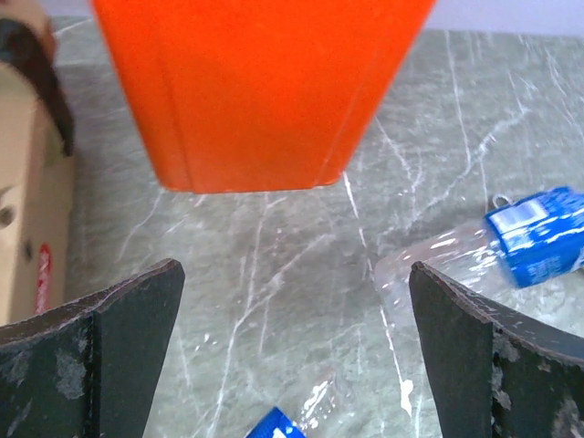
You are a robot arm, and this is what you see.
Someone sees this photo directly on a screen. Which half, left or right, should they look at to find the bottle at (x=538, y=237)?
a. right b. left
a
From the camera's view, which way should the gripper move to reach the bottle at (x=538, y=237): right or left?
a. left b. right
b
